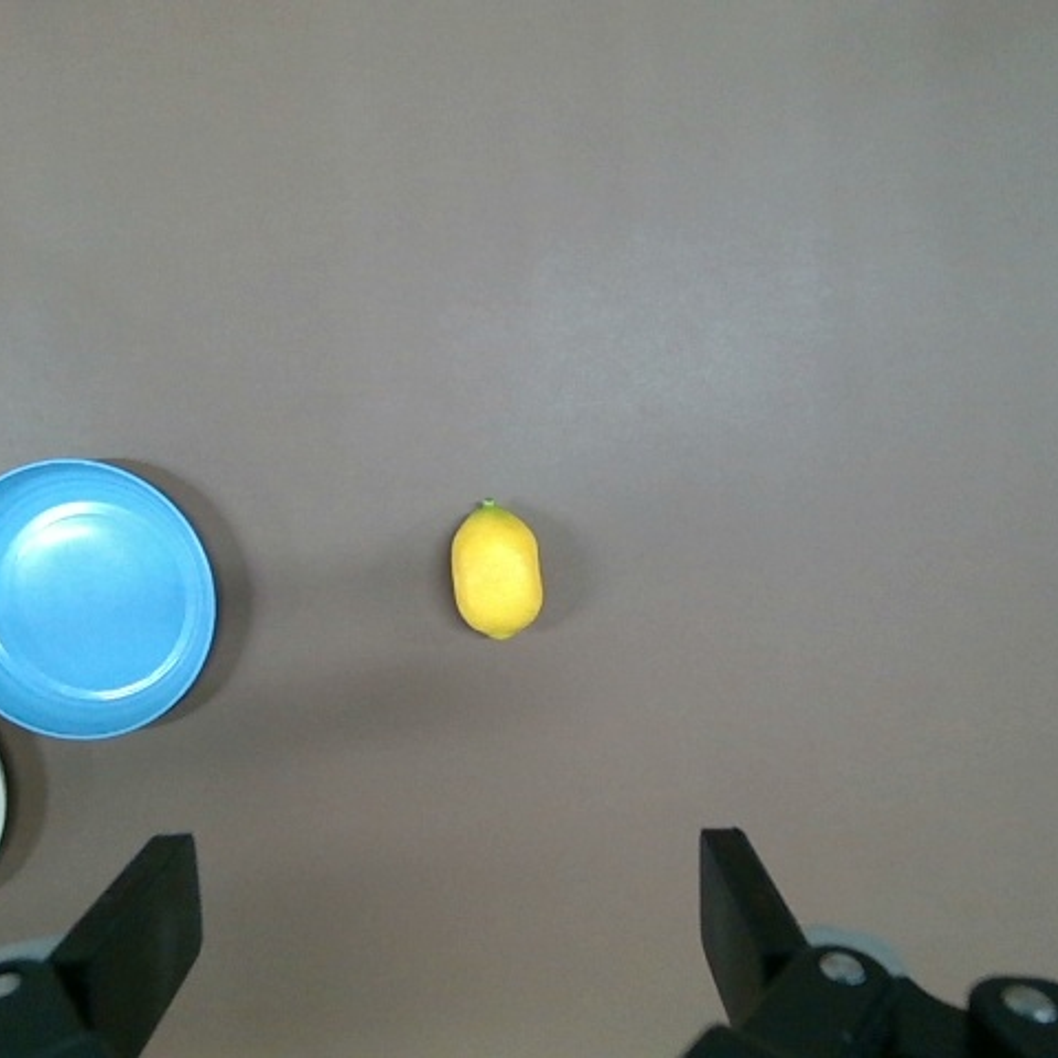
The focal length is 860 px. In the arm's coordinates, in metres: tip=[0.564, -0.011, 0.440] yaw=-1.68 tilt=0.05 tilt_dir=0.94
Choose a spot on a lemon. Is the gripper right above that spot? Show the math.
Lemon: pixel (497, 569)
Going straight down, the gripper lands at: (509, 568)
Error right in the image ≈ -0.009 m
Error up in the image ≈ -0.001 m
Image right, in the arm's axes = (cos(yaw), sin(yaw)) = (cos(-1.68), sin(-1.68)) = (-0.109, -0.994)
Image up, in the arm's axes = (-sin(yaw), cos(yaw)) = (0.994, -0.109)
Move = error right × image right + error up × image up = -0.009 × (-0.109, -0.994) + (-0.001) × (0.994, -0.109) = (0.000, 0.009) m
Target = tip + move = (0.564, -0.011) + (0.000, 0.009) = (0.564, -0.002) m
Length of the move = √(0.000² + 0.009²) = 0.009 m
Lined up (within 0.02 m)? 0.009 < 0.02, so yes
